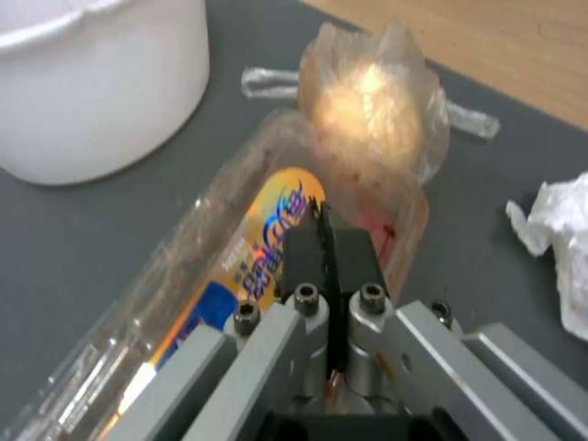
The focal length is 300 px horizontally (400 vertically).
Q: Can you tell how far the spot at [18, 215] is from the camera?
A: 21.0 centimetres
Q: The spot at [19, 110] is it farther from camera than the spot at [538, 380]?
A: Yes
Q: Any idea how far the spot at [110, 126] is from the spot at [522, 222]?
A: 26.8 centimetres
Q: Is the spot at [504, 337] more in the foreground than the spot at [522, 222]?
A: Yes
Q: Measure the straight-line distance from the spot at [538, 380] to the spot at [19, 110].
A: 24.7 centimetres
Q: What's the length of the vector from the spot at [18, 215] to the spot at [504, 337]?
A: 28.5 centimetres
Q: What depth does the camera see the spot at [412, 188] at?
A: 19.0 centimetres
Q: How far away does the spot at [110, 126] sit from the point where this was shot?
A: 20.1 centimetres
